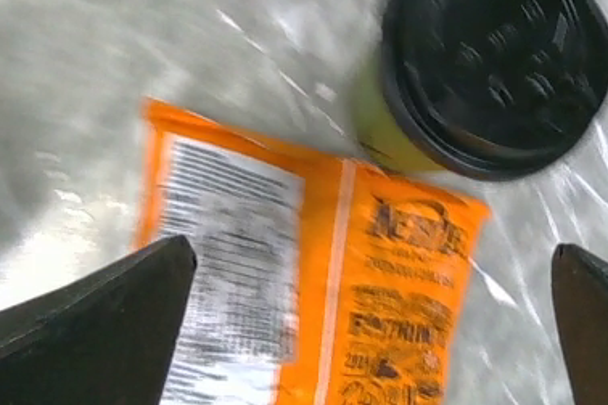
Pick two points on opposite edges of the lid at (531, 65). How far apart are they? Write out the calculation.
Actual span ≈ 7.9 cm
Edges: (400, 0), (602, 101)
Span in pixels = √((602 - 400)² + (101 - 0)²) = 226 px
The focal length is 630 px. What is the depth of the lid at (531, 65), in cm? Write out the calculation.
Depth = focal length · actual span / span in pixels = 630 · 7.9 / 226 = 22.0 cm
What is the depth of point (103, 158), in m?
0.281
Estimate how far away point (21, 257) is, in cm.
26.9
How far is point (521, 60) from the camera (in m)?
0.218
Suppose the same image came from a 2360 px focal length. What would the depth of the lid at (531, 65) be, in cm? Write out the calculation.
Depth = focal length · actual span / span in pixels = 2360 · 7.9 / 226 = 82.5 cm
